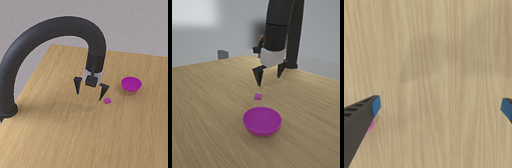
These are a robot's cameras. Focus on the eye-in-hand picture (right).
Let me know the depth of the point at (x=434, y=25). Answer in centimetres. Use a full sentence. The distance between the lens and the point at (x=434, y=25) is 14.4 centimetres.
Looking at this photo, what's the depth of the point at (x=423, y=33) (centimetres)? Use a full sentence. The point at (x=423, y=33) is at a depth of 14.5 centimetres.
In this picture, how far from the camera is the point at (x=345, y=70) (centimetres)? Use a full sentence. The point at (x=345, y=70) appears at a camera distance of 14.3 centimetres.
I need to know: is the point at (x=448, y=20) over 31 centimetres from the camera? no
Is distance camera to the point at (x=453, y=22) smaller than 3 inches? no
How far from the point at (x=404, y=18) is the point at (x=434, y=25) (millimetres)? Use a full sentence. A straight line from the point at (x=434, y=25) to the point at (x=404, y=18) would be 29 millimetres long.
